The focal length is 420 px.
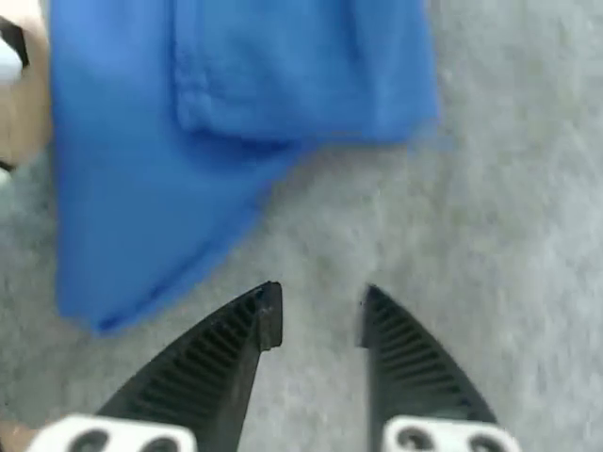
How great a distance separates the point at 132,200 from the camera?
0.494 feet

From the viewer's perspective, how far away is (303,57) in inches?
5.41

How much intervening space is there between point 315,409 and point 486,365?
9.1cm

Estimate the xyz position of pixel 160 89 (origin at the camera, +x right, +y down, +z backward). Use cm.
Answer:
(-4.9, -4.5, -13.9)

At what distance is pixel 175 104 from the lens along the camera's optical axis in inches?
5.54

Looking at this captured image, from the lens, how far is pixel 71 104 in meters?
0.139

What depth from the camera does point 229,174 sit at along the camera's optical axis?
0.500ft

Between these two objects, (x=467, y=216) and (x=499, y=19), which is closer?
(x=499, y=19)

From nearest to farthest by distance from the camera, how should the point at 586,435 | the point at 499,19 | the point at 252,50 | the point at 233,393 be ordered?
the point at 233,393 < the point at 252,50 < the point at 499,19 < the point at 586,435

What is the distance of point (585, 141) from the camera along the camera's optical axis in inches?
7.38

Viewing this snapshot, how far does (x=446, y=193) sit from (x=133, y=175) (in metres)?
0.129

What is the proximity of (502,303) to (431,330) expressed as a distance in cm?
3.7

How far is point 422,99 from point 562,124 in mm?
73

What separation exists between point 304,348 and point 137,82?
0.137 m

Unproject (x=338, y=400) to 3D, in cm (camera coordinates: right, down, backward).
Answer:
(1.4, 8.9, -21.7)

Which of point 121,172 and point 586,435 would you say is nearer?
point 121,172

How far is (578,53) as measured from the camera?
0.176 meters

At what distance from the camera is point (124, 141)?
143 millimetres

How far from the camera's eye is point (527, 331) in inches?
8.44

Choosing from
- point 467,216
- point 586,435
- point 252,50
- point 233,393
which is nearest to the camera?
point 233,393

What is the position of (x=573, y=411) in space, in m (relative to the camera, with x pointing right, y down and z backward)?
(0.144, 0.102, -0.232)

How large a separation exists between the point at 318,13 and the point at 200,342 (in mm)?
106

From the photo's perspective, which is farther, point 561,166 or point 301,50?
point 561,166
